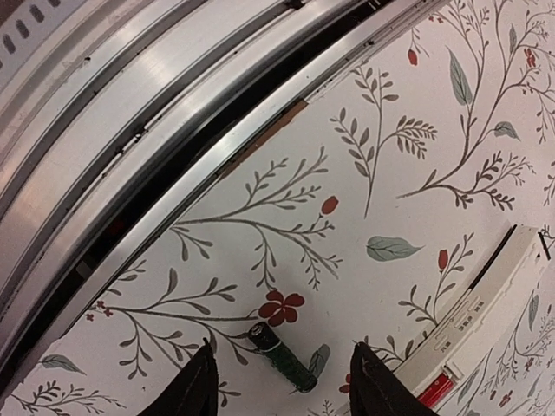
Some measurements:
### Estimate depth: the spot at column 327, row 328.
about 12.7 centimeters

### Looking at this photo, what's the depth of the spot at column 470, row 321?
about 12.0 centimeters

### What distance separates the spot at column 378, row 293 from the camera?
about 13.0 centimeters

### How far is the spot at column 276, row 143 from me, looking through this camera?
about 11.9 centimeters

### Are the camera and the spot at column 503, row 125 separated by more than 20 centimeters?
no

